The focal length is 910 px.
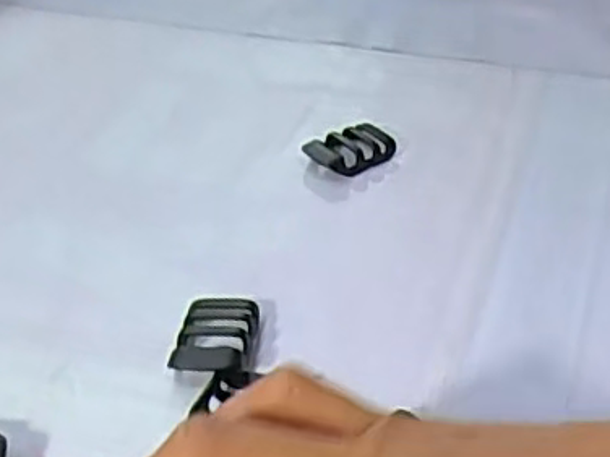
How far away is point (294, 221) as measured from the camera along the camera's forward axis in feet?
1.20

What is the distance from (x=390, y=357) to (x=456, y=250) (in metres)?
0.06

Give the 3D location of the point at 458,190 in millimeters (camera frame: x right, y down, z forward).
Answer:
(65, -16, 381)

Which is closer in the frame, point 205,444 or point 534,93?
point 205,444

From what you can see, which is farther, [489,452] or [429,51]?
[429,51]

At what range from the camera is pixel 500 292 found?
0.33 m

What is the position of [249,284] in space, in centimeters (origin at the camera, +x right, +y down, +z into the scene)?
(-2.0, 2.1, 33.6)

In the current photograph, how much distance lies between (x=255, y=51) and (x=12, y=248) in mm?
188

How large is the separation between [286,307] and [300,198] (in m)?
0.07

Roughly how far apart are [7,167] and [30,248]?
7.1cm

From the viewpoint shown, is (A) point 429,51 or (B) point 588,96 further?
(A) point 429,51

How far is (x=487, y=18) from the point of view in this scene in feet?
1.67

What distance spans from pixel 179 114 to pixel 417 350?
7.24 inches

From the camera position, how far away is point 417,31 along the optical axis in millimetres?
499

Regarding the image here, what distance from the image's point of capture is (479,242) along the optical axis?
13.80 inches

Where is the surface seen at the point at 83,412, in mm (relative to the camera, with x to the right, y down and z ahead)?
(-70, 58, 293)

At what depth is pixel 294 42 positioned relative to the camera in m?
0.50

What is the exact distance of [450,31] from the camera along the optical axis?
0.49m

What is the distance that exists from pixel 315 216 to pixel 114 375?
0.11m

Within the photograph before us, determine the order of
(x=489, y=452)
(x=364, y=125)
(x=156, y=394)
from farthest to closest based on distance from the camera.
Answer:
(x=364, y=125)
(x=156, y=394)
(x=489, y=452)

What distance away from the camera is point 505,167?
396mm

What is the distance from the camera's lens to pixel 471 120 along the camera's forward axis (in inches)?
16.69

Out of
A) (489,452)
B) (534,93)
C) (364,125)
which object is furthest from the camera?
(534,93)
